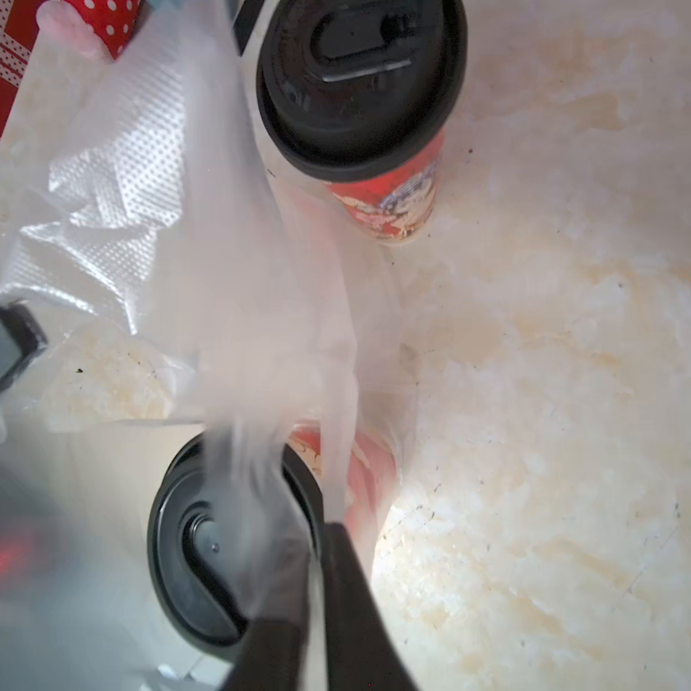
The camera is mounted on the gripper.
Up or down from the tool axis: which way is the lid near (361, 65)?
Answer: up
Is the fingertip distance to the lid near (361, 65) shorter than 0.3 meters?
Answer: yes
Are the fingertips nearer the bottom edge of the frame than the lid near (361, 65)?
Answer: yes
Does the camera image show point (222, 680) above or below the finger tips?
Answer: below
